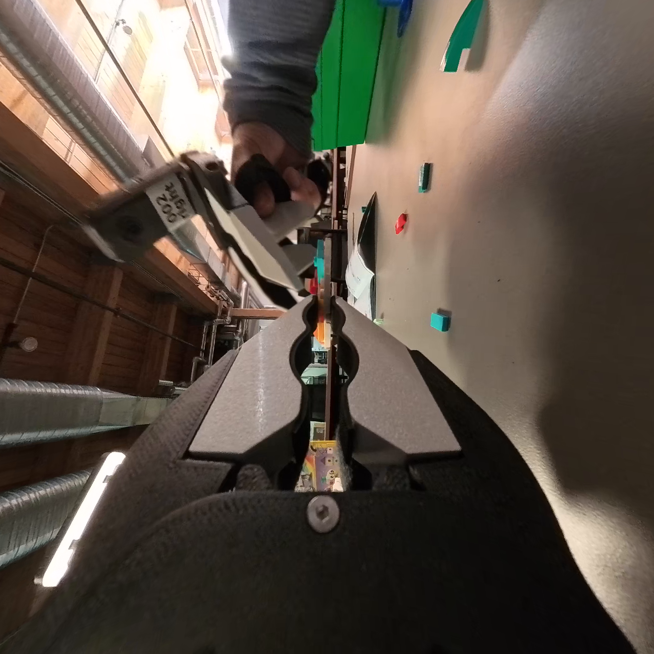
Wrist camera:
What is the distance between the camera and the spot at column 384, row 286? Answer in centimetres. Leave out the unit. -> 29.9
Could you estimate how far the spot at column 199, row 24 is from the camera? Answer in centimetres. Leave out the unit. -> 452.0
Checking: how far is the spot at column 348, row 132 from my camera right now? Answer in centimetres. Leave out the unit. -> 46.9
